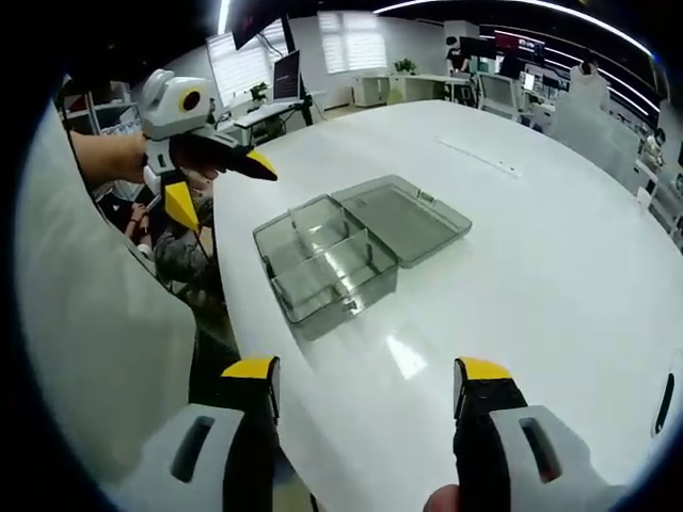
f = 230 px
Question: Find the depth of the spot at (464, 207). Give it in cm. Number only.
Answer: 32.4

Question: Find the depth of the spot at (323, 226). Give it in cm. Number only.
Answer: 32.9

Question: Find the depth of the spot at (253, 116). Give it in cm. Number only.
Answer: 76.9

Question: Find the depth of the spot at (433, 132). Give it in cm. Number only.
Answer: 57.2

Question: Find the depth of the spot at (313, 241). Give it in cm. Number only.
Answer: 31.2

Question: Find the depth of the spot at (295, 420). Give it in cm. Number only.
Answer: 16.3

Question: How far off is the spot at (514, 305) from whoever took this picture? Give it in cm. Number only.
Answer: 20.6

